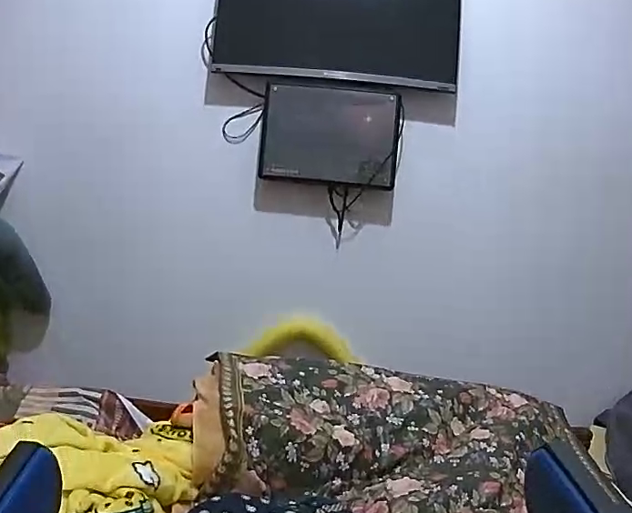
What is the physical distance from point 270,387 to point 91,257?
110.8cm

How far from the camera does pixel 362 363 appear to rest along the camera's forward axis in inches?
69.42

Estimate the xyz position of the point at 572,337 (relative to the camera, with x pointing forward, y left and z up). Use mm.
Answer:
(1737, -870, -265)

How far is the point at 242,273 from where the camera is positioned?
1.739 meters

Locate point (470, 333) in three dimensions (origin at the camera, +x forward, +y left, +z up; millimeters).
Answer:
(1746, -500, -244)

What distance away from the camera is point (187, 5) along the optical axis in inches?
64.65

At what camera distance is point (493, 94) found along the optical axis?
5.425 ft

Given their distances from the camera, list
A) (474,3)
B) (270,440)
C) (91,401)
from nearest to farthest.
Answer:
(270,440) → (91,401) → (474,3)

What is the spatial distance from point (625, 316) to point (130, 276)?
1684 millimetres

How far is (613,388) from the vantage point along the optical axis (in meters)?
1.756

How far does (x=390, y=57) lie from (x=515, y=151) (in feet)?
1.613

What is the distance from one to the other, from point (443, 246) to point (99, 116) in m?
1.176

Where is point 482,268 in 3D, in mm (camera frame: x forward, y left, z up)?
(1720, -527, -35)

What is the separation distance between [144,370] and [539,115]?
154.6cm

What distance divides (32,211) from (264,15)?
100.2 cm

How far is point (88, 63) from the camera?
5.474 feet

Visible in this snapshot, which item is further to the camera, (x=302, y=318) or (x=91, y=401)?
(x=302, y=318)

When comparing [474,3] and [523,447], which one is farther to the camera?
[474,3]

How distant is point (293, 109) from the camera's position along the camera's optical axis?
1599mm

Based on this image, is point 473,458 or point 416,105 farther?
point 416,105

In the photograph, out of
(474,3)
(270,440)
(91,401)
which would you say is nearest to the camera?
(270,440)

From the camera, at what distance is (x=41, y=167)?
1708mm

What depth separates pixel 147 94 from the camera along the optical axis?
1.678 meters
